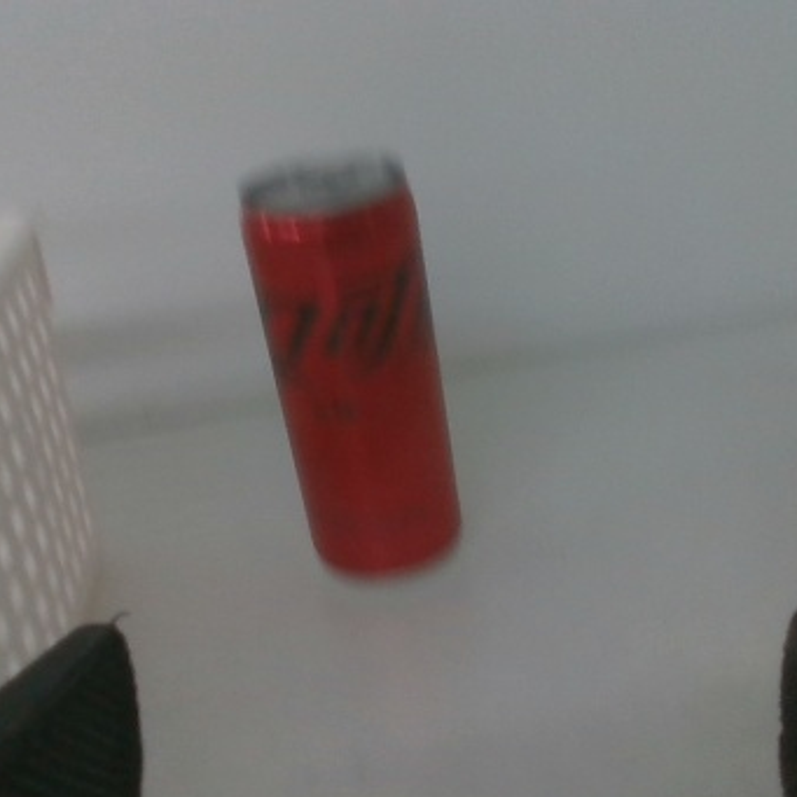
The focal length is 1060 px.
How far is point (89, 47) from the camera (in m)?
0.448
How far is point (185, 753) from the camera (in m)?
0.330
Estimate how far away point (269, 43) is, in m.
0.457
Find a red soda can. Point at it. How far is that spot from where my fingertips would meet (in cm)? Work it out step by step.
Where the fingertips would meet: pixel (457, 697), depth ≈ 11.9 cm
Red soda can: pixel (326, 209), depth ≈ 31.2 cm
Forward = object depth - fingertip depth = 31.2 - 11.9 = 19.3 cm
Right of the fingertips ≈ -3.2 cm
Down from the fingertips ≈ -9.4 cm
Distance = √(forward² + right² + down²) = √(19.3² + (-3.2)² + (-9.4)²) = 21.7 cm
